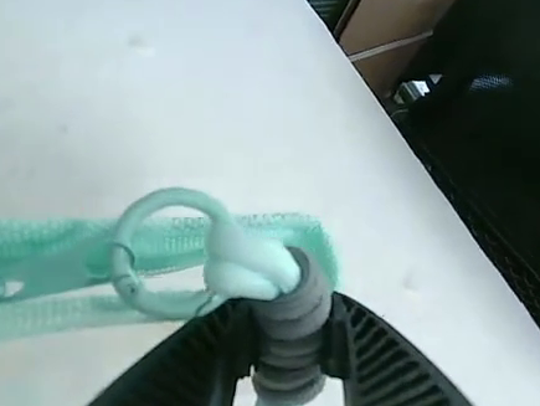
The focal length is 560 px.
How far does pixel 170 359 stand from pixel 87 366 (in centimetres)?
21.4

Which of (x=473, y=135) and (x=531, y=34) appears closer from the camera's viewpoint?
(x=531, y=34)

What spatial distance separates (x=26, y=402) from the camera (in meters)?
0.28

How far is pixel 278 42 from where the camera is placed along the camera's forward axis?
492mm

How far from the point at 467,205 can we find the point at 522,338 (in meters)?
0.23

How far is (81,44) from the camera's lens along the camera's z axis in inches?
15.72

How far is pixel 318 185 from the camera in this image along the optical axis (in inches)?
17.03

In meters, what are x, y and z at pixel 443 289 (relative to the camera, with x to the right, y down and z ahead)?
(0.139, 0.070, 0.437)

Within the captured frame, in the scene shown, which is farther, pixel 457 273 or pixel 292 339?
pixel 457 273

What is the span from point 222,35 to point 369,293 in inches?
9.41

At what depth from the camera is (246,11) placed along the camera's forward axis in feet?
1.61

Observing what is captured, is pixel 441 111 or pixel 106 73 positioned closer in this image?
pixel 106 73

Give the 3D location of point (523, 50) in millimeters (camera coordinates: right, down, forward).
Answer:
(239, -145, 518)

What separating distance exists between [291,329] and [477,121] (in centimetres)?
54.5

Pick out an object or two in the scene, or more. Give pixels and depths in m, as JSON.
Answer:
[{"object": "grey ribbed sleeve", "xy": [283, 369], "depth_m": 0.127}]

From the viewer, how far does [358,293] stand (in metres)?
0.40

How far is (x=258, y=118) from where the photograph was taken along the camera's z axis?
439 millimetres

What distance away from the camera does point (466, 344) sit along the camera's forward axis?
420 mm
